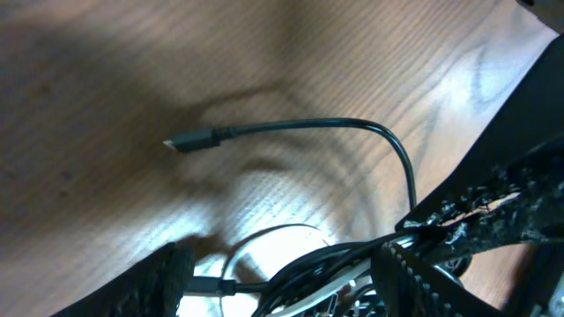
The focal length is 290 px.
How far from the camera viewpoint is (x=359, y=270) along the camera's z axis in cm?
10.9

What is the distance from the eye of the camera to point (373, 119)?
202 millimetres

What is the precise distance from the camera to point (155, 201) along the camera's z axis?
143 mm

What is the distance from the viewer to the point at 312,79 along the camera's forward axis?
18.0 cm

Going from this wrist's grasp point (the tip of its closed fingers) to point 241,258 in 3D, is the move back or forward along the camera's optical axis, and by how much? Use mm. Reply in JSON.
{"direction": "forward", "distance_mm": 68}

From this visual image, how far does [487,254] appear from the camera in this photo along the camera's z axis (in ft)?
0.870

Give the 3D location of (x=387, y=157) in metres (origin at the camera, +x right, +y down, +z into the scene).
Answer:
(0.075, -0.001, 0.208)

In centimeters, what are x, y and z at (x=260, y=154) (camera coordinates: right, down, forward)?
(-1.4, -0.3, 16.6)

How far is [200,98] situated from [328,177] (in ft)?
0.303

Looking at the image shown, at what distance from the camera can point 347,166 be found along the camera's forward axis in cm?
19.3

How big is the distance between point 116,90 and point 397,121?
0.591 feet

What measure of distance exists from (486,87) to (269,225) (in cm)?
23.6

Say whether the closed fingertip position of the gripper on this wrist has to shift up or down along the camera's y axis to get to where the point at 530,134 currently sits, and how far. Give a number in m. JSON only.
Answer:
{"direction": "up", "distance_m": 0.040}

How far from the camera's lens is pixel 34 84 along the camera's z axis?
0.122m

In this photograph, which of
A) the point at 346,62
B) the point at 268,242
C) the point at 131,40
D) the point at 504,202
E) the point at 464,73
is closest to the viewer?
the point at 504,202

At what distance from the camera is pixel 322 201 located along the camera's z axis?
0.185 m

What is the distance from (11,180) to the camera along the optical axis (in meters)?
0.119

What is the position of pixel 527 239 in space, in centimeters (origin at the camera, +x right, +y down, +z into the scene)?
(6.2, 2.0, 7.2)

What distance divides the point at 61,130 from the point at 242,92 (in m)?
0.087

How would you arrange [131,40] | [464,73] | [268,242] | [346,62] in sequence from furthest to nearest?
[464,73], [346,62], [268,242], [131,40]

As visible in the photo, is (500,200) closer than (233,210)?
Yes

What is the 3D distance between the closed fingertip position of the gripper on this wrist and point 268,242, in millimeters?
77

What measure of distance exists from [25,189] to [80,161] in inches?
0.90

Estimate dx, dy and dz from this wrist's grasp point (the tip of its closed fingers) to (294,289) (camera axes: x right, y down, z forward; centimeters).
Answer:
(0.5, 1.9, 2.0)

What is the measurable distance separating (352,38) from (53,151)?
0.180 m

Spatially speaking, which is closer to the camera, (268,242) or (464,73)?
(268,242)
